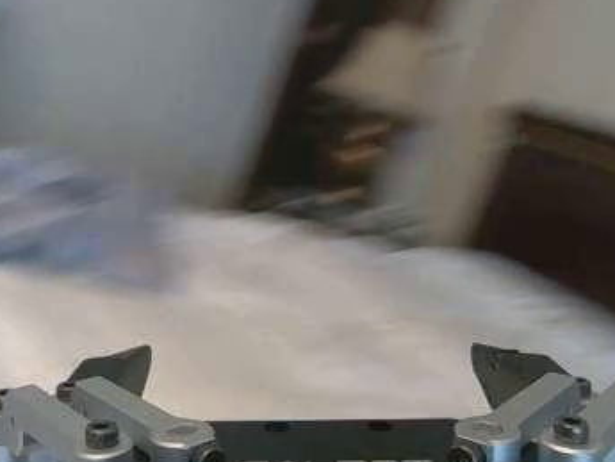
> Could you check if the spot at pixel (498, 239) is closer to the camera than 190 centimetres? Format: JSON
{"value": false}
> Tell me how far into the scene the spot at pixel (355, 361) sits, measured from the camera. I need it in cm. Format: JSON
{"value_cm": 102.3}
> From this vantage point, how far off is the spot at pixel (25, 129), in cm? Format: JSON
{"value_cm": 331.1}
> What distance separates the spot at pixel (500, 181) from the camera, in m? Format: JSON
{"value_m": 2.503}
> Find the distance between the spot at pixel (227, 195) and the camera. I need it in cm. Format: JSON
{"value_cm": 396.8}
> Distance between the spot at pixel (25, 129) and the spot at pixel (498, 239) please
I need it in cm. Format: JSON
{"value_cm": 224.7}
